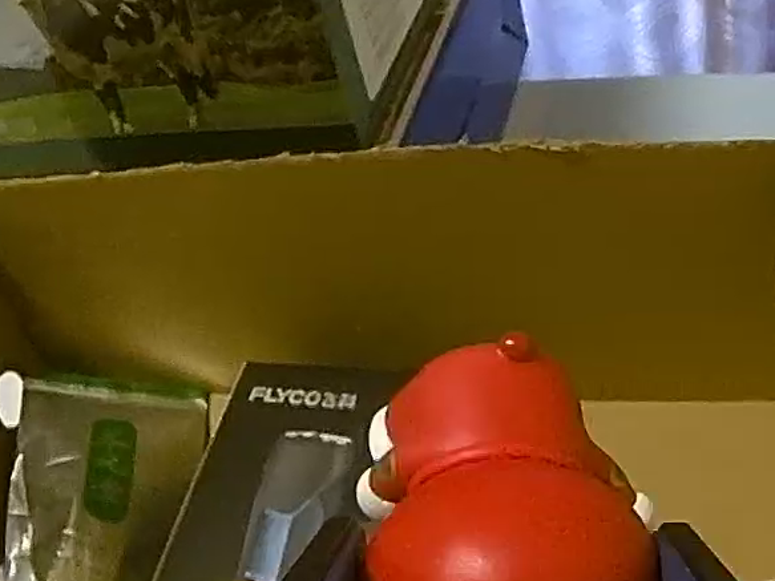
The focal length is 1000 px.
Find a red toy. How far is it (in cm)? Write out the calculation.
Location: (512, 552)
Opposite edges: (367, 545), (650, 533)
Span in the image = √((650 - 367)² + (545 - 533)²) = 283 px
Actual span ≈ 3.7 cm
Distance from the camera = focal length × actual span / span in the image = 1000 × 3.7 / 283 = 13.1 cm
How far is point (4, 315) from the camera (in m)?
0.39
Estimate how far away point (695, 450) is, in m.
0.37
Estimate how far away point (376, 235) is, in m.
0.34
